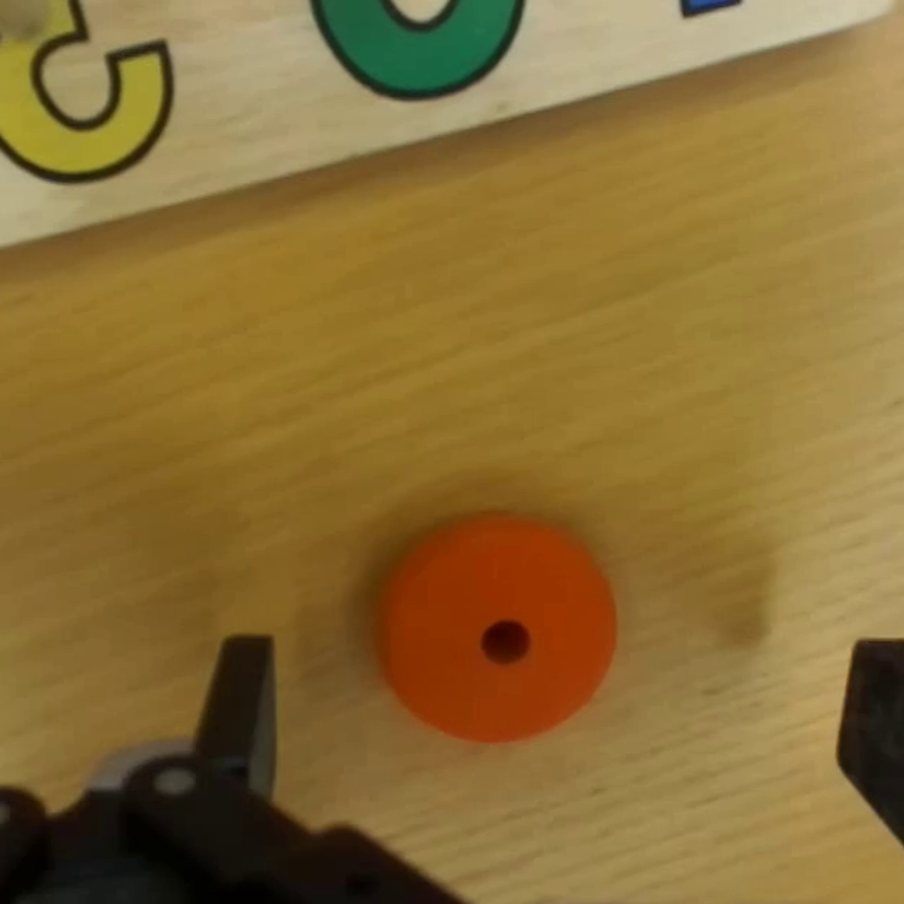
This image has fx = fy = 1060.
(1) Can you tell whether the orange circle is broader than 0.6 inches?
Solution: Yes
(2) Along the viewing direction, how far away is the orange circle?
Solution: Roughly 6.3 inches.
